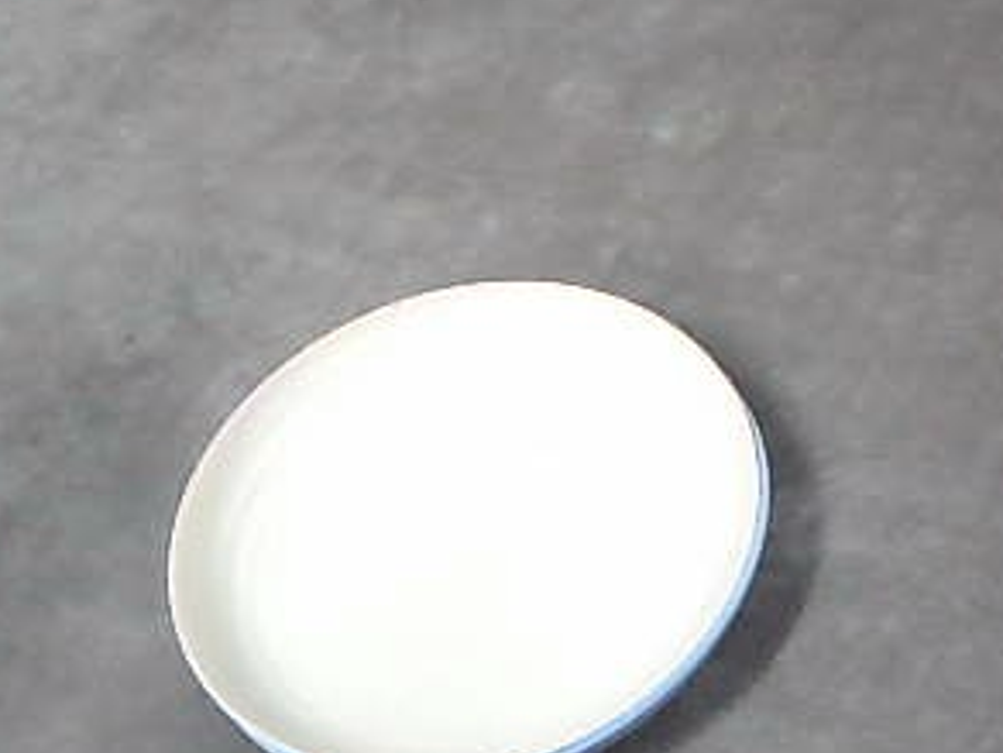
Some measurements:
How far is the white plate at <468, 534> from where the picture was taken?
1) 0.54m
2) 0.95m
1
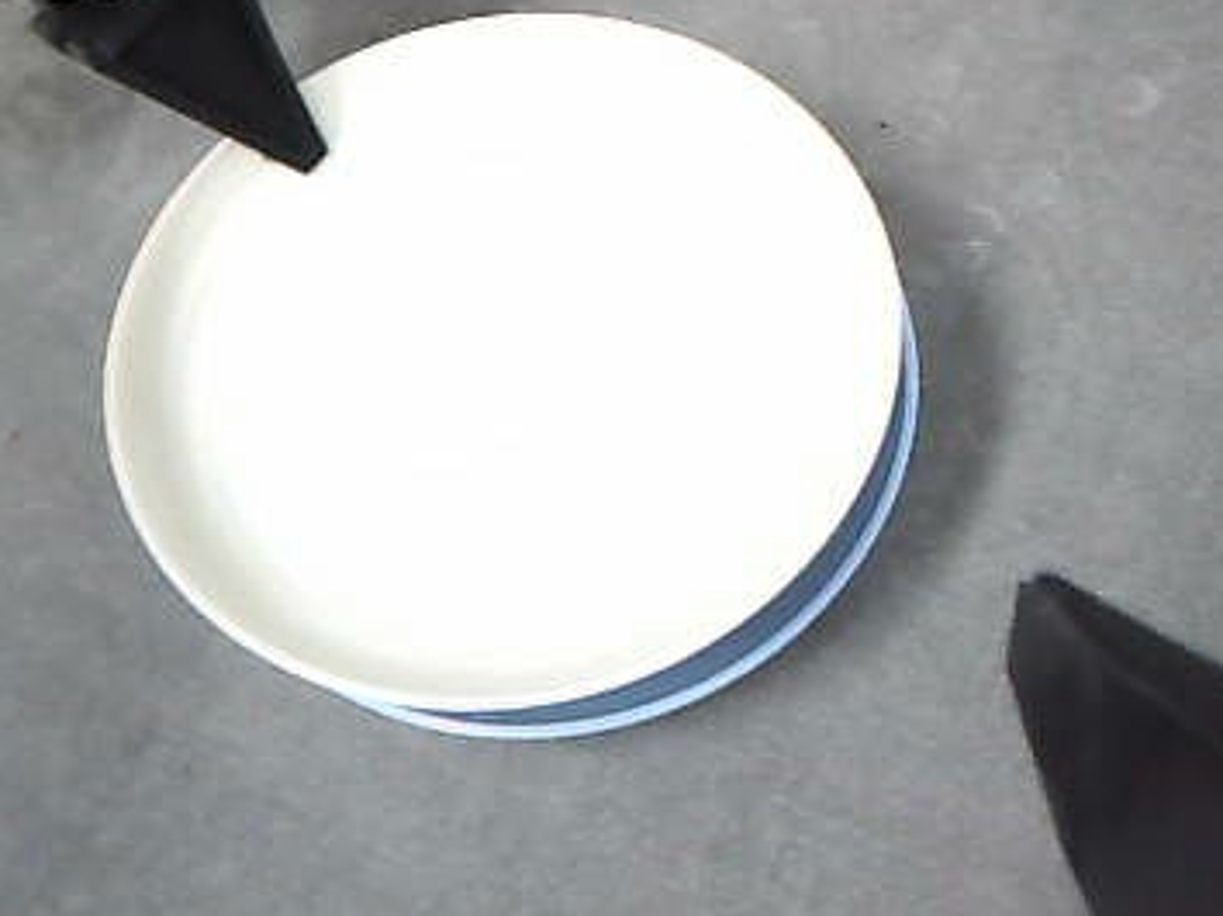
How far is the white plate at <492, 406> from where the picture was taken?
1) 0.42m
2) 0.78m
1
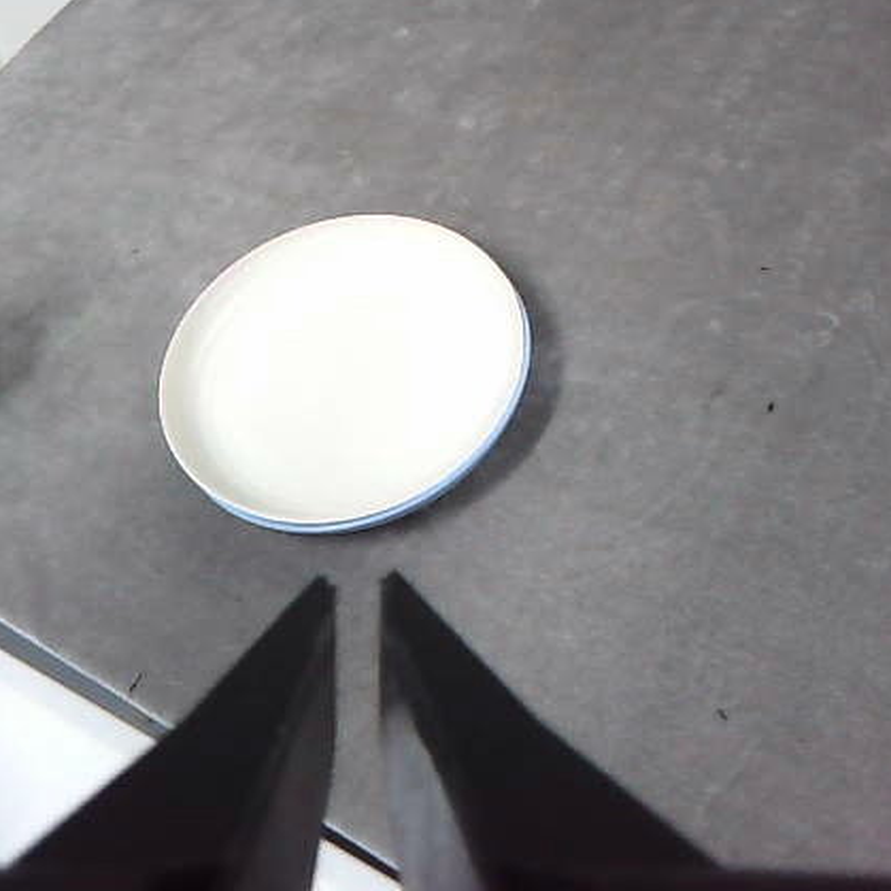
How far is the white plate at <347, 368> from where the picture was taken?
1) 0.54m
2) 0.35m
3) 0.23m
1
